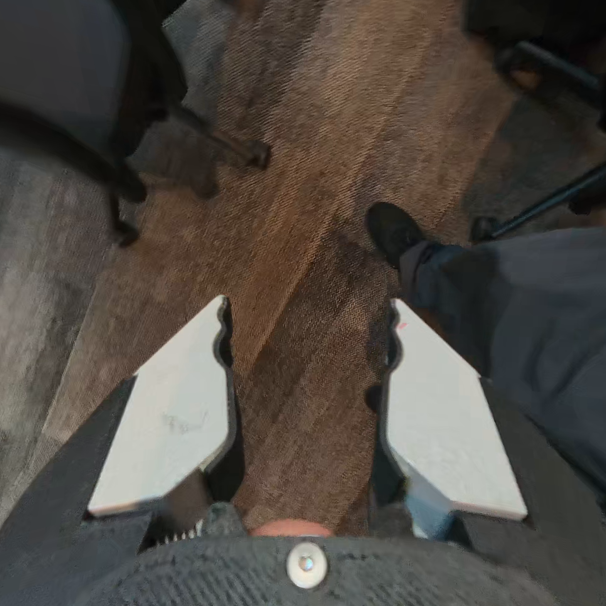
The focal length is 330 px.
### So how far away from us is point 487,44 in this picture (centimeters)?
That's 83.1 cm.

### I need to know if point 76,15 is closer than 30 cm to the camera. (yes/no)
no

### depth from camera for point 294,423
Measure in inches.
Roughly 40.2 in.

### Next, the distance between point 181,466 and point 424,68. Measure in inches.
They're about 40.5 in apart.

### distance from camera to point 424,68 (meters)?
0.848 m, roughly.

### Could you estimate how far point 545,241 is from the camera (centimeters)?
It's roughly 38.2 cm from the lens.

